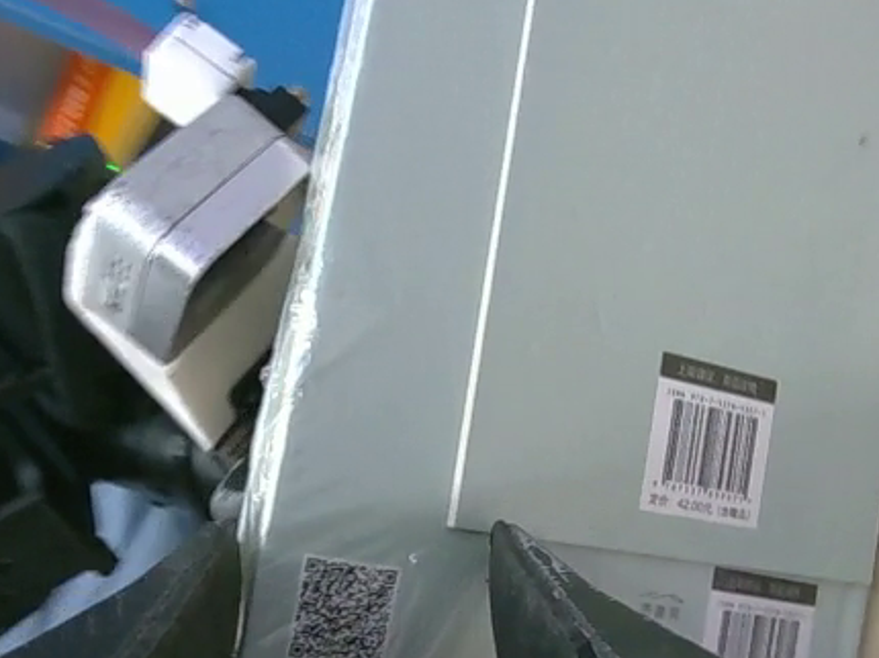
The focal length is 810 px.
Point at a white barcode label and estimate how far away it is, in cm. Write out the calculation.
Location: (712, 419)
Edges: (697, 518), (720, 366)
Size in pixels = √((720 − 697)² + (518 − 366)²) = 154 px
Actual size ≈ 3.2 cm
Distance = focal length × actual size / size in pixels = 810 × 3.2 / 154 = 16.8 cm
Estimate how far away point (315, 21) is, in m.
0.40
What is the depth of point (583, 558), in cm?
15.8
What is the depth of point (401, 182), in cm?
14.7
